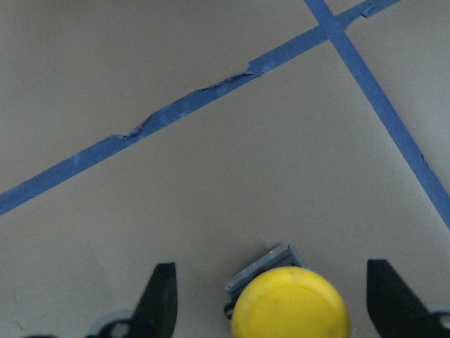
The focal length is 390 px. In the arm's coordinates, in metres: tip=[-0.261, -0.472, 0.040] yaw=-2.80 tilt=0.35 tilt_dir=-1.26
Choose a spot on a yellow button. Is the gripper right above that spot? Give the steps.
Yellow button: at (288, 302)
Going straight down, the gripper lands at: (269, 276)
Offset right in the picture ≈ 0.005 m
Offset up in the picture ≈ -0.005 m
Picture right, in the arm's axes = (cos(yaw), sin(yaw)) = (cos(-2.80), sin(-2.80)) = (-0.942, -0.335)
Picture up, in the arm's axes = (-sin(yaw), cos(yaw)) = (0.335, -0.942)
Move = offset right * picture right + offset up * picture up = 0.005 * (-0.942, -0.335) + (-0.005) * (0.335, -0.942) = (-0.006, 0.003) m
Target = tip + move = (-0.261, -0.472) + (-0.006, 0.003) = (-0.267, -0.469) m
Length of the move = sqrt((-0.006)^2 + 0.003^2) = 0.007 m
Lined up (within 0.02 m)? 0.007 < 0.02, so yes
